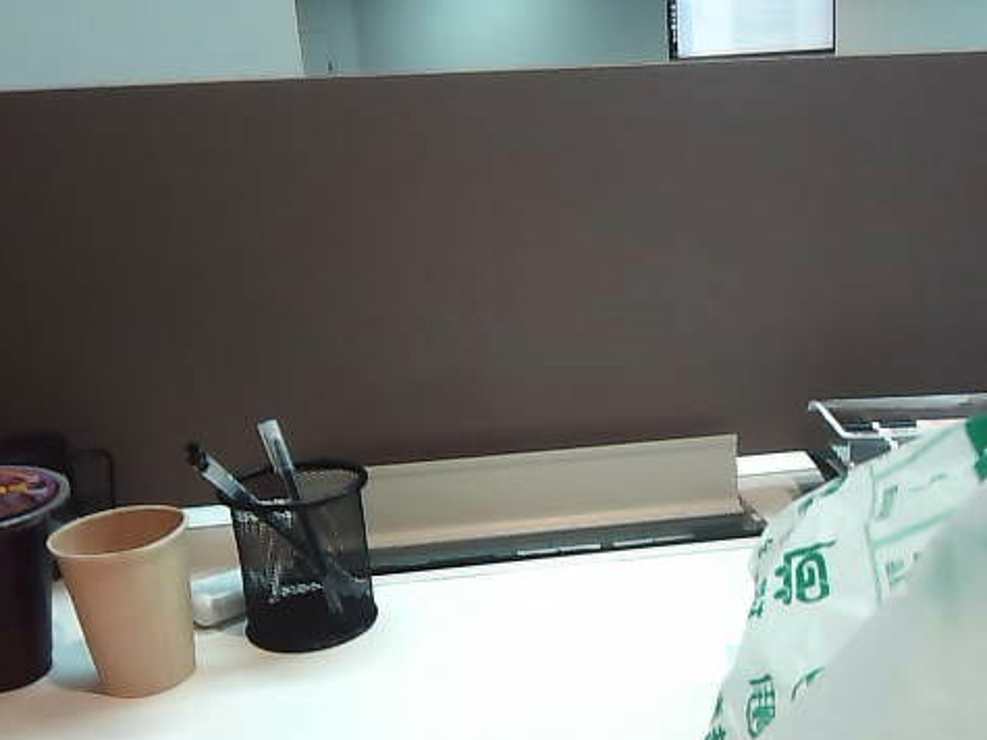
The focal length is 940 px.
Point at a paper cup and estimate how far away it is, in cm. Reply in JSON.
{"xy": [121, 556], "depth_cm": 50.4}
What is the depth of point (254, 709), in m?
0.522
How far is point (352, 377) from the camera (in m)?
0.754
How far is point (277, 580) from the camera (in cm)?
58.2
